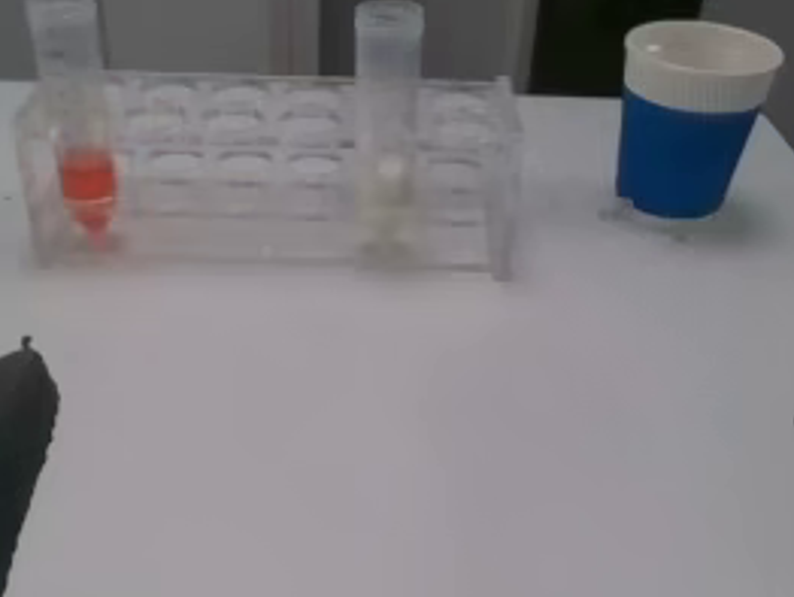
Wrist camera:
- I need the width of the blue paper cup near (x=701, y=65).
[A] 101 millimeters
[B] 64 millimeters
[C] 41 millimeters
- B
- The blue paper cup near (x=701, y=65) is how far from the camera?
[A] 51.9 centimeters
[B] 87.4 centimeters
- A
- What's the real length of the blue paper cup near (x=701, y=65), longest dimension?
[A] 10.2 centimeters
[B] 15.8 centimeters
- A
